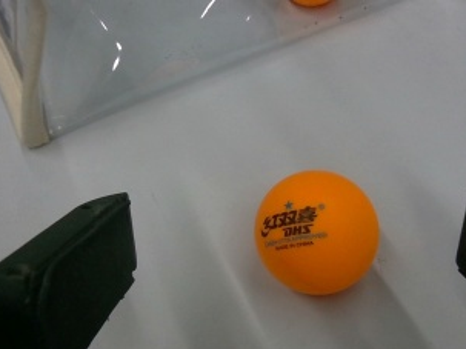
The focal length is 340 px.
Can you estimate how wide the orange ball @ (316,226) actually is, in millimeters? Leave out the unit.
37
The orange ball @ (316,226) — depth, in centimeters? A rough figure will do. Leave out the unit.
9
